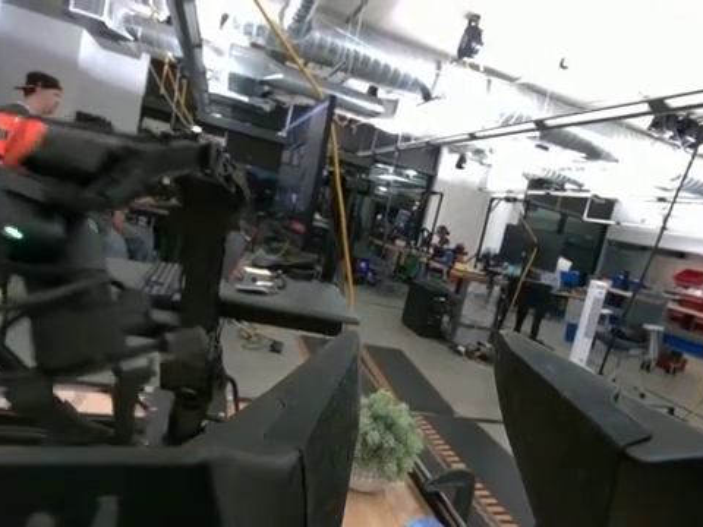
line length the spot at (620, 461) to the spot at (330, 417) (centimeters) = 4
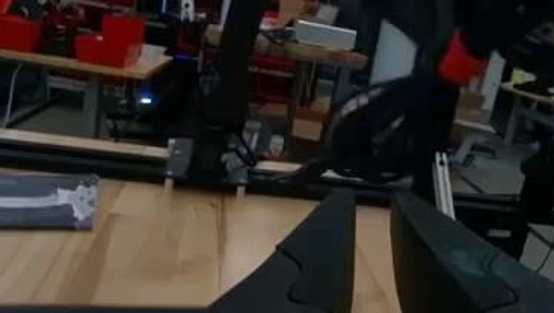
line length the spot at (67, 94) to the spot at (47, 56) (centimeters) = 194
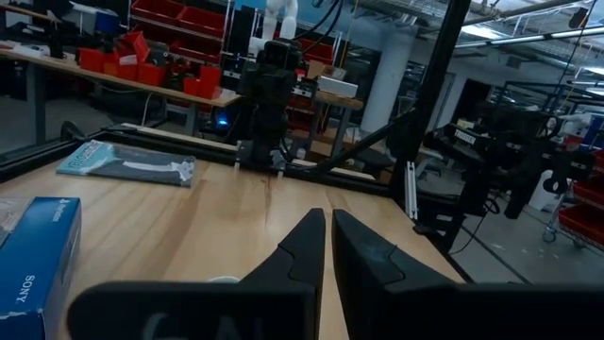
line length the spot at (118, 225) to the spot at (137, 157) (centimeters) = 29
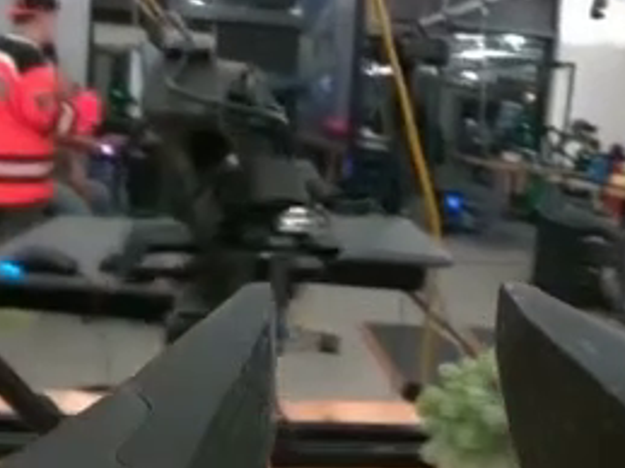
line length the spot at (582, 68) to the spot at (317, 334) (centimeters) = 277
